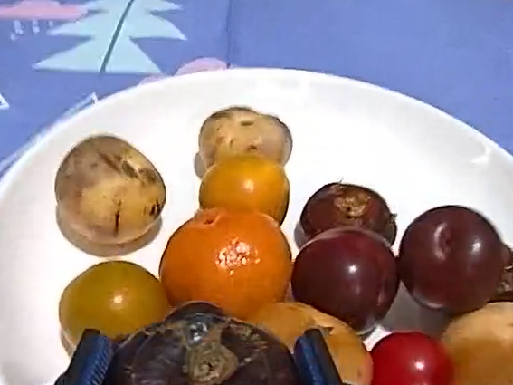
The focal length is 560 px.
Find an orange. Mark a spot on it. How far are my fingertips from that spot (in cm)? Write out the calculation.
Where the fingertips would meet: at (198, 353), depth: about 13.1 cm
Orange: at (231, 259), depth: about 18.2 cm
Ahead = object depth - fingertip depth = 18.2 - 13.1 = 5.1 cm
Right of the fingertips: about 1.1 cm
Down from the fingertips: about -1.8 cm
Distance = sqrt(ahead^2 + right^2 + down^2) = sqrt(5.1^2 + 1.1^2 + (-1.8)^2) = 5.5 cm
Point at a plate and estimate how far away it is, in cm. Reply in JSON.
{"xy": [361, 132], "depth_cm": 28.8}
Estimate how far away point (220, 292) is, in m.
0.18
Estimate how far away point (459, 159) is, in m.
0.27
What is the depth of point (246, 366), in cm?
10.5
